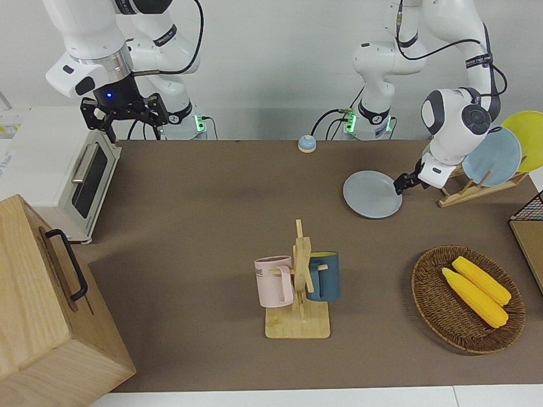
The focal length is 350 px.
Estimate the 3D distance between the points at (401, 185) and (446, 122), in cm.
22.8
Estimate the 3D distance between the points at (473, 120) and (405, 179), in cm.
25.0
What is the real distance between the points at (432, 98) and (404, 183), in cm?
24.2
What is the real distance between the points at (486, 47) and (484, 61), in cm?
3.3
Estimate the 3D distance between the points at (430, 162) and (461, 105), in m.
0.153
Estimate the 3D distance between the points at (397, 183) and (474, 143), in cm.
26.3
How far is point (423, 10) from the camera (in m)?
0.838
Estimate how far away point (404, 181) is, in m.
0.970
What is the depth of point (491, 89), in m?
0.836
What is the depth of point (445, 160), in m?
0.848
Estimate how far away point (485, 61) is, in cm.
83.2
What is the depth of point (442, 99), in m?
0.819
